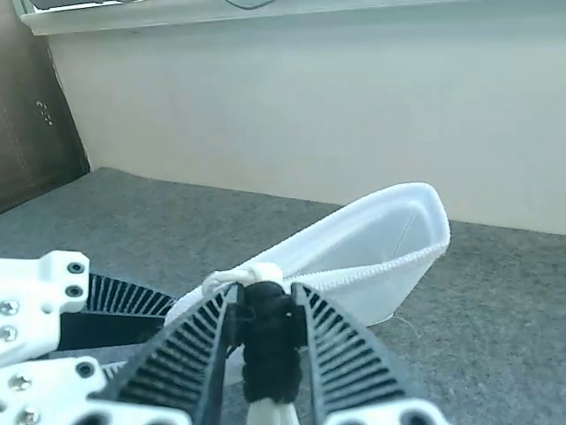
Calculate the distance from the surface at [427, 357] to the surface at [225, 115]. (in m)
They're about 0.477 metres apart.
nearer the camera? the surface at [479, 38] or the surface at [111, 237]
The surface at [479, 38], I think.
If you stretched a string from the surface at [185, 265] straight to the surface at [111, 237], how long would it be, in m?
approx 0.171 metres
